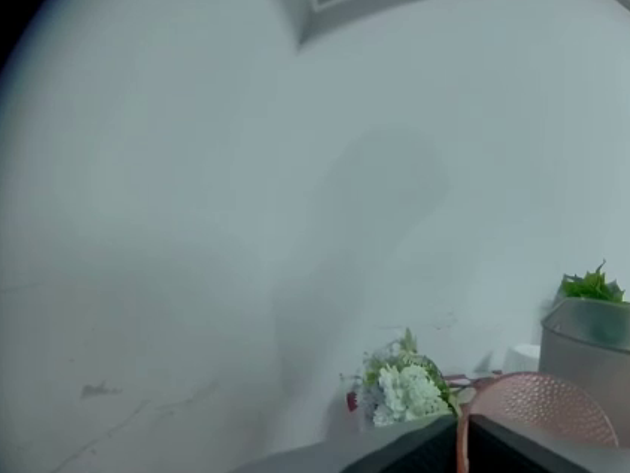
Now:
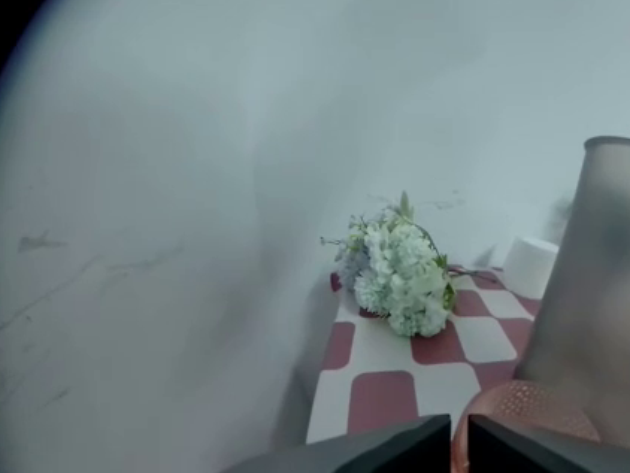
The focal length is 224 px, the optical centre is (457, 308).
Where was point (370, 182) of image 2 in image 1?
[376, 316]
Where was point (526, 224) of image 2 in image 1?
[516, 331]
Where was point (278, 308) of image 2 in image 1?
[299, 425]
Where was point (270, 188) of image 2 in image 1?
[288, 325]
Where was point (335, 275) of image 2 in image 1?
[351, 396]
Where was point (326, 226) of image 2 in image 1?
[339, 354]
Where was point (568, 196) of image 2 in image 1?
[549, 294]
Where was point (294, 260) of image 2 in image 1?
[313, 385]
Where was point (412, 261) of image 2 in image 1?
[421, 402]
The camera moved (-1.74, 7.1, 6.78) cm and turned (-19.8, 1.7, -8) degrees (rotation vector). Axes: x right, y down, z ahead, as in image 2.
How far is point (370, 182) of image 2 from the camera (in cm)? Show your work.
Match in image 1: (376, 316)
Lens distortion: too large to triangulate
Depth ≈ 38.3 cm
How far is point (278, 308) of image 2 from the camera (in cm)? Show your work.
Match in image 1: (299, 425)
Lens distortion: too large to triangulate
Depth ≈ 46.7 cm
